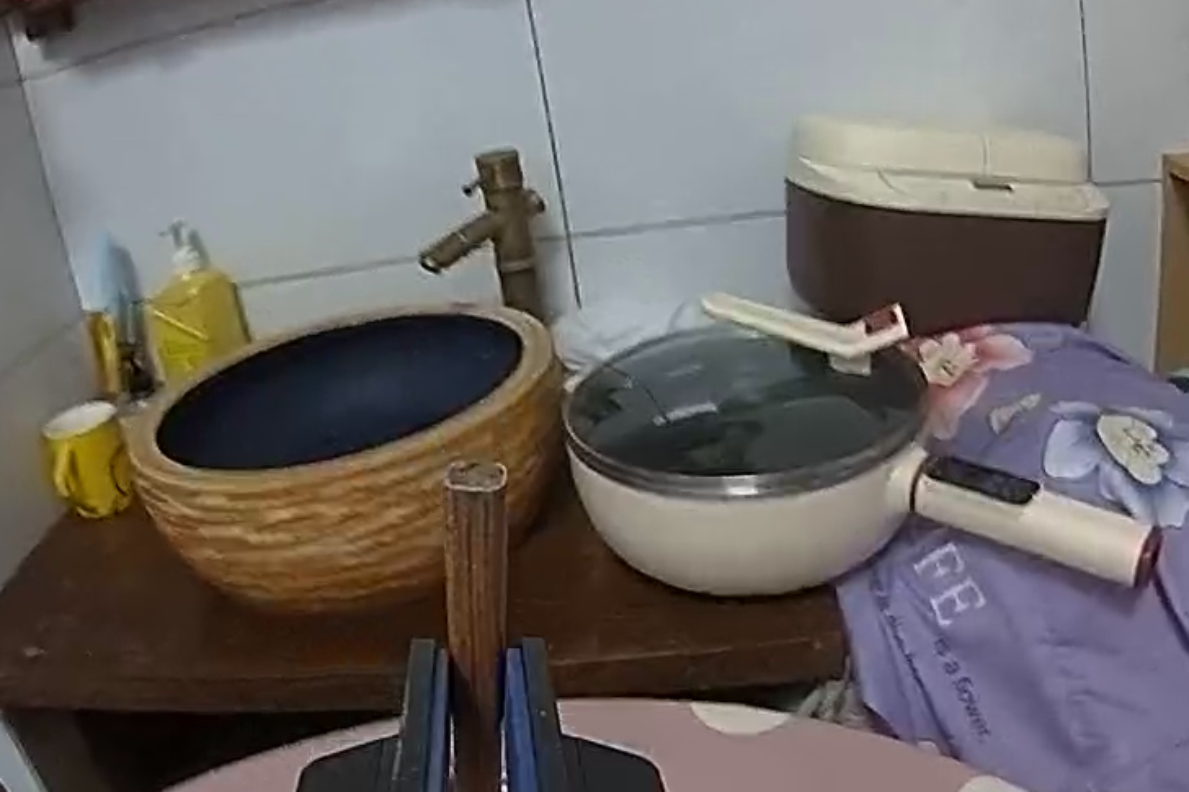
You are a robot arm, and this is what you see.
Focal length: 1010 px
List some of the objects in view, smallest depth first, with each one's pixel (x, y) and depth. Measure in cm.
- bronze faucet: [508, 214], 95.7 cm
- yellow mug: [89, 466], 103.0 cm
- yellow soap bottle: [196, 319], 106.3 cm

